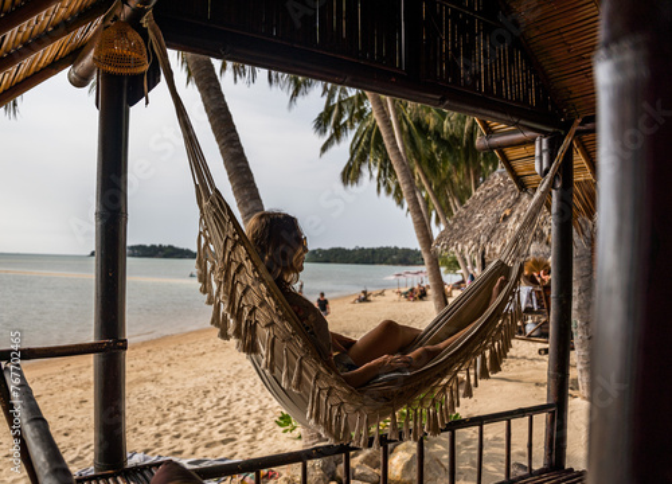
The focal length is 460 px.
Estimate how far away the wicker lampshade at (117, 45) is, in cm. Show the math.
Edges: (93, 54), (147, 54)
Physical span ≈ 14.5 cm
Span in the image = 147 − 93 = 54 px
Distance = focal length × physical span / span in the image = 460 × 14.5 / 54 = 123.5 cm
